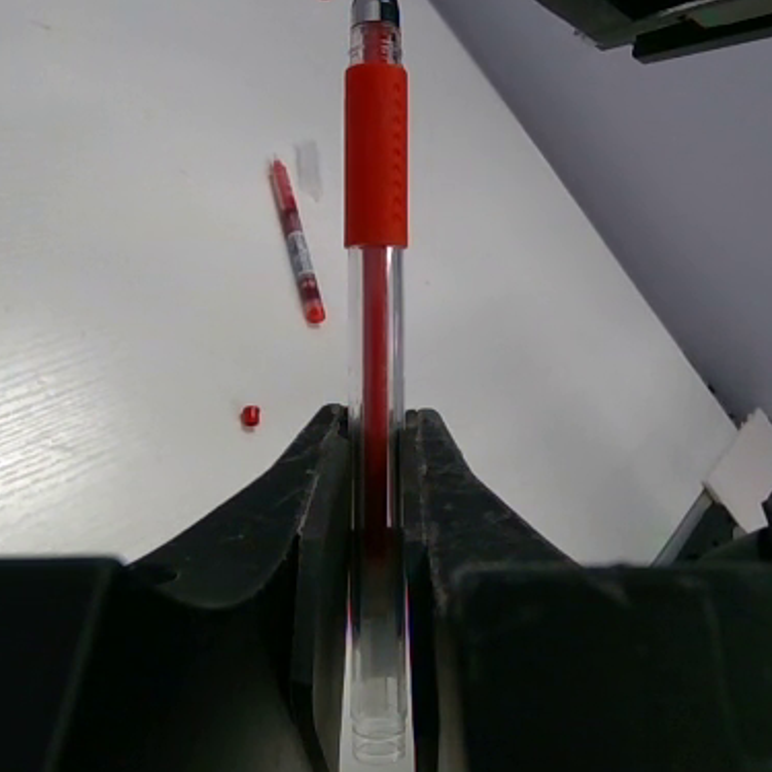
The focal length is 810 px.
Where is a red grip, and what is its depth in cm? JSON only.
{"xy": [375, 85], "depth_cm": 12.8}
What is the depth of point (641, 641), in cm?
3.2
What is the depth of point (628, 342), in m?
0.691
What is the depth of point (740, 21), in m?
0.157
